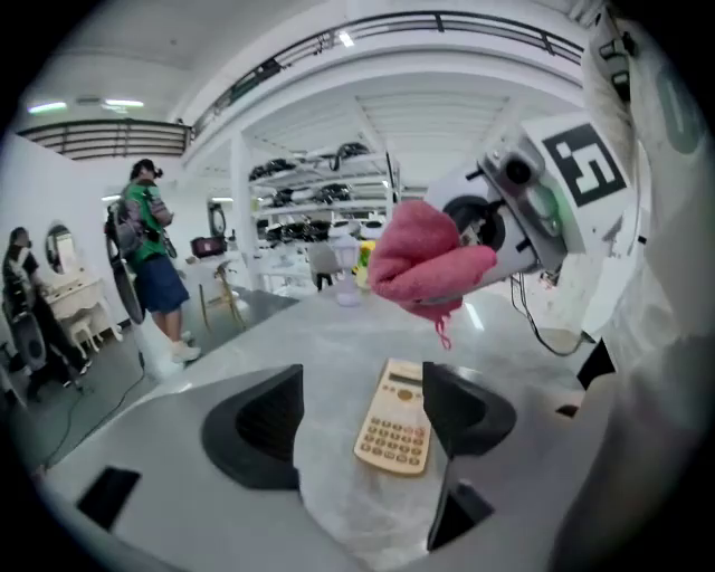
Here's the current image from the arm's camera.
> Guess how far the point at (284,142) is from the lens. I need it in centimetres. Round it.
236 centimetres
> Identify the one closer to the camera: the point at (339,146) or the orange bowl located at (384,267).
Not visible
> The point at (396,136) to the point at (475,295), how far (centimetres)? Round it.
326 centimetres
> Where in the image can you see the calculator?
(398,419)
